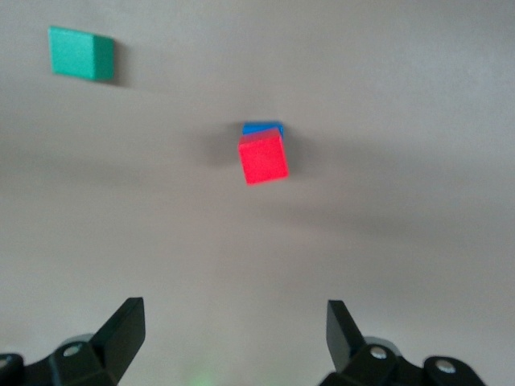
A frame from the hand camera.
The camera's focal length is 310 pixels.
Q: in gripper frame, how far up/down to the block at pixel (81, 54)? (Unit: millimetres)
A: It's 195 millimeters up in the gripper's frame.
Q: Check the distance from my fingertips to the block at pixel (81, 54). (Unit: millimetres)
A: Estimated at 342 millimeters.
